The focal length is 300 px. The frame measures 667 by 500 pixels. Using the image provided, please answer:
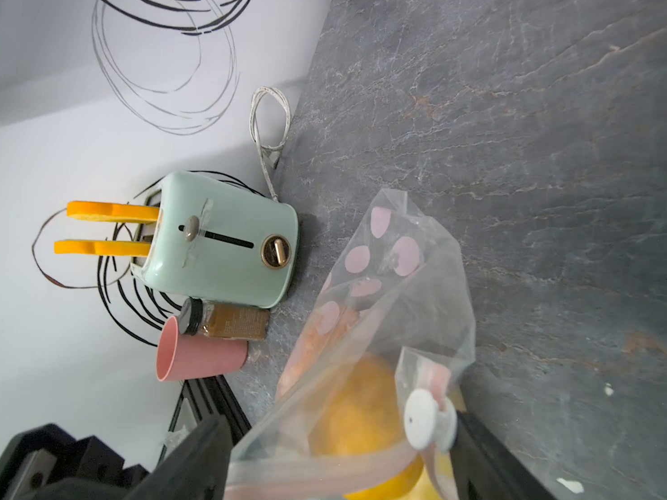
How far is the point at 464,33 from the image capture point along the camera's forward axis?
28.8 cm

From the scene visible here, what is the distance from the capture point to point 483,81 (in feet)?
0.86

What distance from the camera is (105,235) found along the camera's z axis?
46.0 cm

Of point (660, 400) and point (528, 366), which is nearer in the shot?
point (660, 400)

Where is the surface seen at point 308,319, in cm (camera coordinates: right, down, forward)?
(-2.8, 7.3, 34.1)

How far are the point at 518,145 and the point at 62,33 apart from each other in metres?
0.53

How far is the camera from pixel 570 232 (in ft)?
0.62

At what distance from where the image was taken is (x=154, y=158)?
47.2 centimetres

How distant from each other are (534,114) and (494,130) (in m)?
0.03

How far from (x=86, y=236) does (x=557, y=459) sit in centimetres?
57.8

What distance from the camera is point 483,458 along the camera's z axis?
7.3 centimetres

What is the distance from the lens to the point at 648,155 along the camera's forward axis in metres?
0.17

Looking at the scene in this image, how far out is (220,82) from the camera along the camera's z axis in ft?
1.63

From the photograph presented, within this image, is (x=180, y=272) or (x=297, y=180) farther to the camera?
(x=297, y=180)

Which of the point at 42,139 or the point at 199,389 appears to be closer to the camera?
the point at 42,139

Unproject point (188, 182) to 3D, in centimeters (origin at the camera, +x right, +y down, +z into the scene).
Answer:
(-15.0, -6.5, 31.6)

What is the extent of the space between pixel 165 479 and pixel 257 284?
29.6 cm

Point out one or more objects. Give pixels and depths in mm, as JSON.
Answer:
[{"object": "pink cup", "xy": [196, 357], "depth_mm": 387}, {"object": "white slider", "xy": [423, 419], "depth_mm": 86}, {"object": "brown jar", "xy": [228, 321], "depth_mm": 386}]
